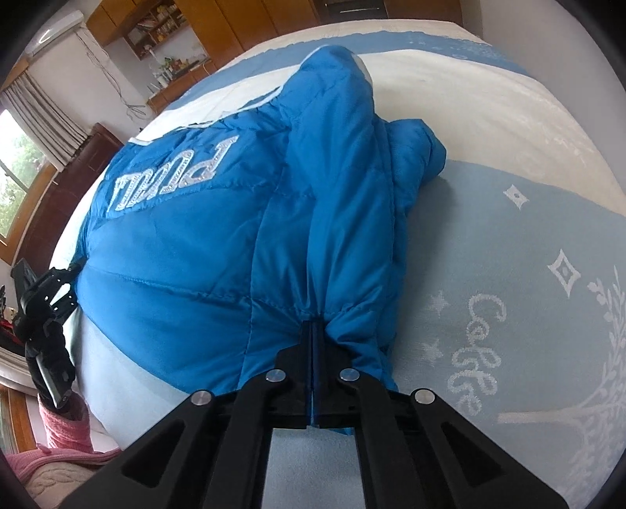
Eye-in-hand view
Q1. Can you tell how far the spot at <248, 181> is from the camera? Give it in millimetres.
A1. I'd say 147 millimetres.

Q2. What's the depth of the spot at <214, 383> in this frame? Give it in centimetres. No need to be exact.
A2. Roughly 11 centimetres.

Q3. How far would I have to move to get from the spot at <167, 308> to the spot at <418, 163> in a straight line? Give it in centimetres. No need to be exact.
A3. That's roughly 17 centimetres.

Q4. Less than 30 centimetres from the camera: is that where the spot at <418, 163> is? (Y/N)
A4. Y

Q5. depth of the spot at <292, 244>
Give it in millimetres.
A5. Close to 127 millimetres.

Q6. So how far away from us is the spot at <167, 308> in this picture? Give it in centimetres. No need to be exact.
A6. Looks like 12 centimetres.

